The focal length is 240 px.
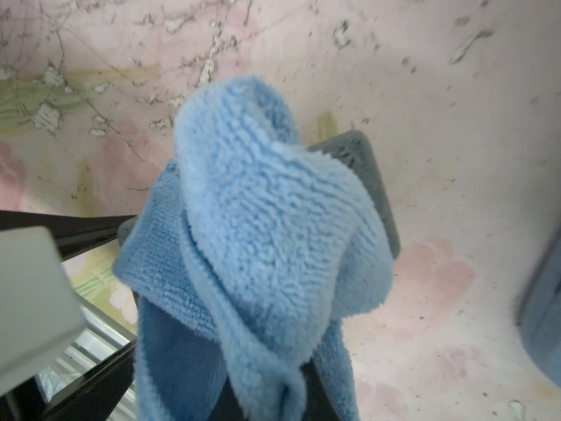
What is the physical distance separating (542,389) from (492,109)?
17.1cm

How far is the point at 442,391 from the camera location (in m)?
0.174

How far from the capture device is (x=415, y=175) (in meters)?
0.149

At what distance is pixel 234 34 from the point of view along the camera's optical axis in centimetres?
14.8

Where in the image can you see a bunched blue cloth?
(263, 219)

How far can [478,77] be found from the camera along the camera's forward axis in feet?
0.442

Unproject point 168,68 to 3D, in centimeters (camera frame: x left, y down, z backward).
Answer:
(7.8, -9.1, -15.8)

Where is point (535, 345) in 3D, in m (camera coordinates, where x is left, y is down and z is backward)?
(-0.156, 0.077, -0.154)

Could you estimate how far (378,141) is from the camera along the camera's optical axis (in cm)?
14.8

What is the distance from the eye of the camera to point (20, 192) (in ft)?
0.642

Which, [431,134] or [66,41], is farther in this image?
[66,41]

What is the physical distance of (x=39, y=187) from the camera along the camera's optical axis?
19.2 cm

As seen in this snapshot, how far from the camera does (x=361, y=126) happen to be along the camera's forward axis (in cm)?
14.8

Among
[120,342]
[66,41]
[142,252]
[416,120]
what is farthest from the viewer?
[120,342]

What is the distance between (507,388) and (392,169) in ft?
0.519

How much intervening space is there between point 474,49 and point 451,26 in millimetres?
17

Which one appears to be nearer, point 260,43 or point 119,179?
point 260,43

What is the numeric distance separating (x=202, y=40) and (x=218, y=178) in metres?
0.133
